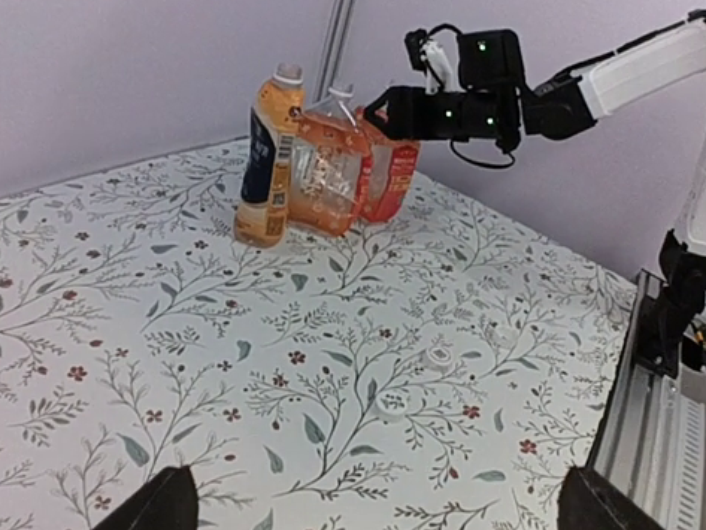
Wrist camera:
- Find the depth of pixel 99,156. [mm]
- 680 millimeters
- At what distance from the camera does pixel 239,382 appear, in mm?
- 420 millimeters
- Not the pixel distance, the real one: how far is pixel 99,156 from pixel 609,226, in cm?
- 85.3 centimeters
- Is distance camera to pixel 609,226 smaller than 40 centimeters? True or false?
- False
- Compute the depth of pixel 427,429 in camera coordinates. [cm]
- 42.4 centimeters
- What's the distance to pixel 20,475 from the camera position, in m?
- 0.286 meters
